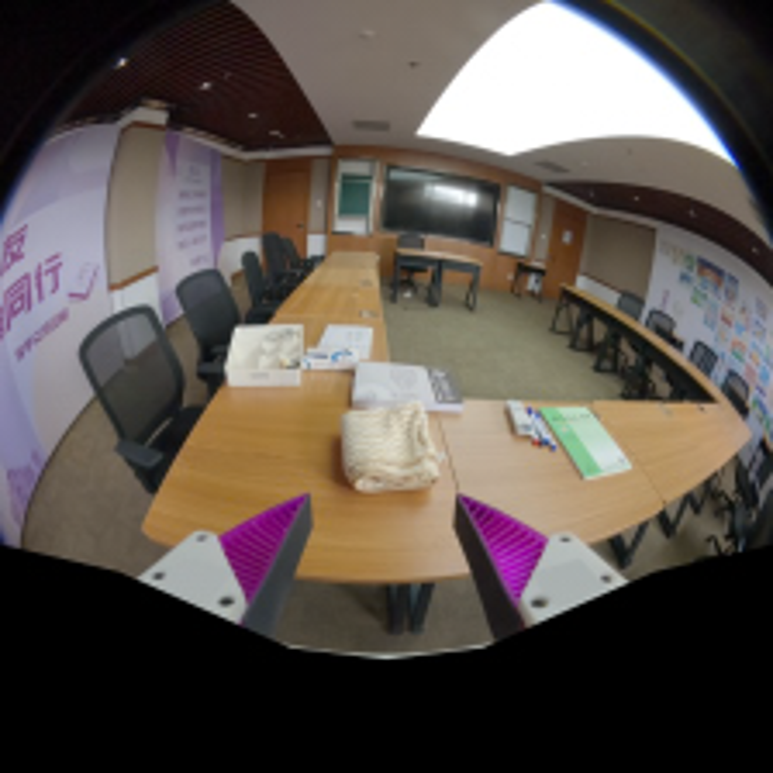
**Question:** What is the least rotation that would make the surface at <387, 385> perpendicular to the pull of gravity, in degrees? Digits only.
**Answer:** 1

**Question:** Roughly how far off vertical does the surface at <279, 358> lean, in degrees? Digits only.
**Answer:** 64

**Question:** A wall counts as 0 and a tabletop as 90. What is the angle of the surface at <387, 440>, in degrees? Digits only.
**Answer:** 77

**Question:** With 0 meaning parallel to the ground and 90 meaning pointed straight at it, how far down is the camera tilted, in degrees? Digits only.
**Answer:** 32

